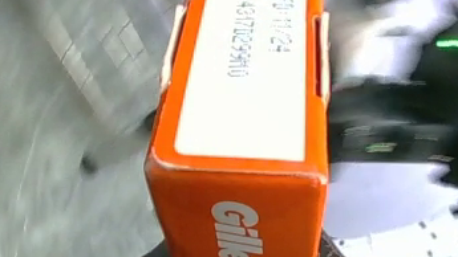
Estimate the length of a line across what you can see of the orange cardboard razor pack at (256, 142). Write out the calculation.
Real size ≈ 2.4 cm
Edge pixels: (152, 132), (325, 149)
Size in pixels = sqrt((325 - 152)^2 + (149 - 132)^2) = 174 px
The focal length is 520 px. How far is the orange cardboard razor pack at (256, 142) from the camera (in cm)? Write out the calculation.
Depth = focal length * real size / size in pixels = 520 * 2.4 / 174 = 7.2 cm
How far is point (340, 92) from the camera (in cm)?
28.6
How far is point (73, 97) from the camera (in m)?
0.622
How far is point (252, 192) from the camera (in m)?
0.071
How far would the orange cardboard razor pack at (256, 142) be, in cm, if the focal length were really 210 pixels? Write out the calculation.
Depth = focal length * real size / size in pixels = 210 * 2.4 / 174 = 2.9 cm
